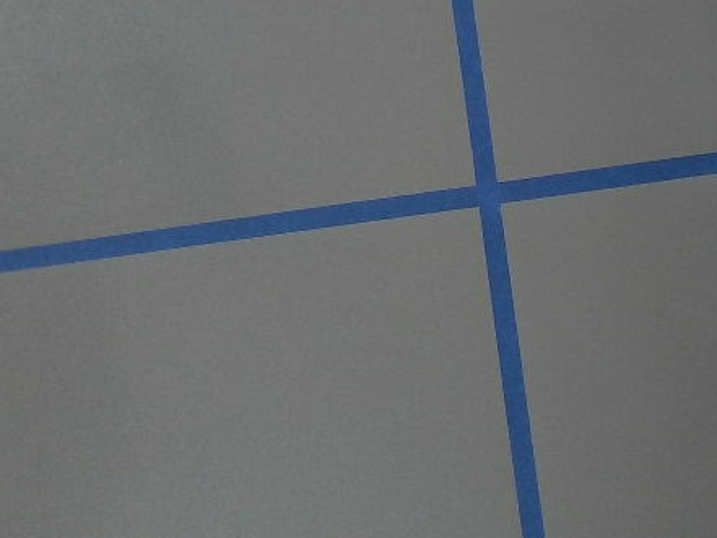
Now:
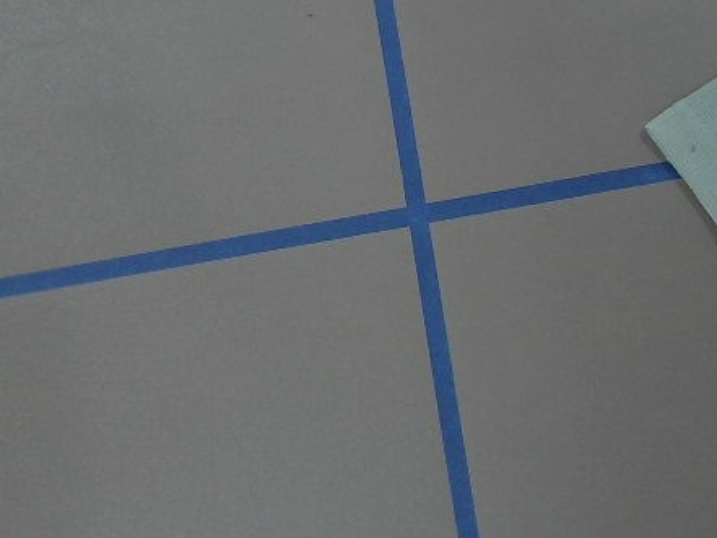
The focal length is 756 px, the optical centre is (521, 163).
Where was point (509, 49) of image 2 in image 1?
[593, 17]
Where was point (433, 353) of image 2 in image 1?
[501, 345]
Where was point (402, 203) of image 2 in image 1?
[471, 182]
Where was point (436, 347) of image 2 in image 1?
[504, 338]
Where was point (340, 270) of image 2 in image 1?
[402, 251]
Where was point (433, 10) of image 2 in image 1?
out of view
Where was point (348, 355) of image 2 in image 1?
[409, 344]
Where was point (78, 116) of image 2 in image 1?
[120, 72]
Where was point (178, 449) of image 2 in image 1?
[221, 439]
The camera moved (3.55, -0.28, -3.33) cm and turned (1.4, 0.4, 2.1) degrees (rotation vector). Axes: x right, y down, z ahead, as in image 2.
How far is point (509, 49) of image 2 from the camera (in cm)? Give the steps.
In image 1: (593, 17)
Lens distortion: small
Without the rotation = (593, 17) rotated by (-1.4, -0.4, -2.1) degrees = (582, 34)
Disparity in x = 582 − 509 = 73 px
Pixels from centre = 582 − 521 = 61 px
Depth = (focal length × move right − pixels from centre × move ahead) / disparity = (756 × 3.55 − 61 × (-3.33)) / 73 = (2683.8 − (-203.13)) / 73 = 2886.93 / 73 = 39.5 cm
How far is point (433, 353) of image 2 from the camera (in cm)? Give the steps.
In image 1: (501, 345)
Lens distortion: small
Without the rotation = (501, 345) rotated by (-1.4, -0.4, -2.1) degrees = (503, 365)
Disparity in x = 503 − 433 = 70 px
Pixels from centre = 503 − 521 = -18 px
Depth = (focal length × move right − pixels from centre × move ahead) / disparity = (756 × 3.55 − (-18) × (-3.33)) / 70 = (2683.8 − 59.94) / 70 = 2623.86 / 70 = 37.5 cm
